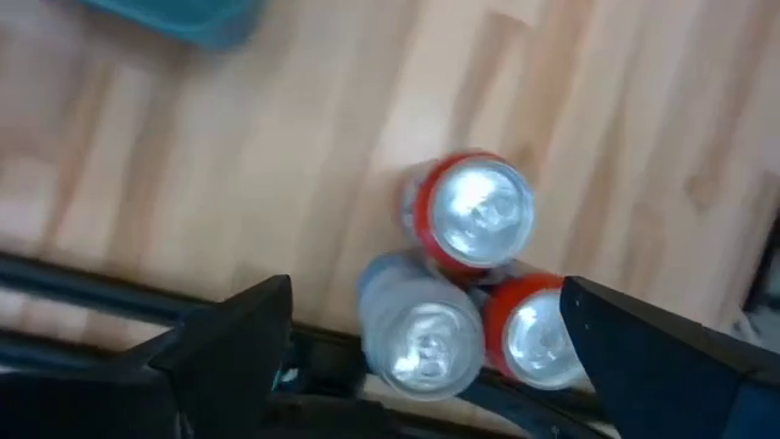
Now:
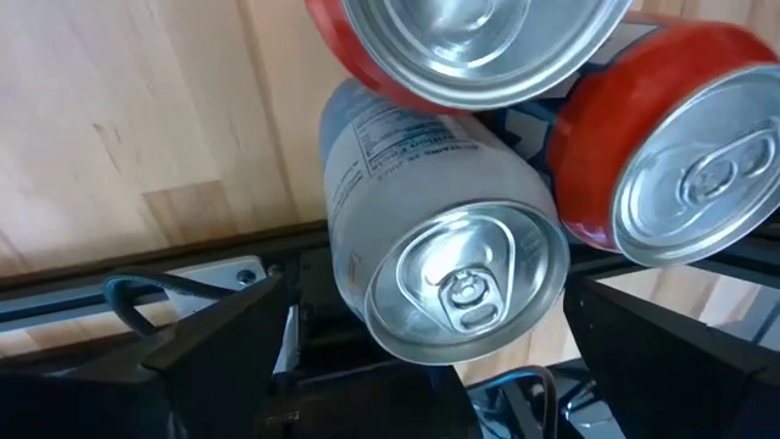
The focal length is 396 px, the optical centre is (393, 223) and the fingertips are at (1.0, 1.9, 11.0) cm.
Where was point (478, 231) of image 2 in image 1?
[445, 318]
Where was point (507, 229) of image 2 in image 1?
[458, 325]
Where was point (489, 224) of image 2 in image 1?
[451, 318]
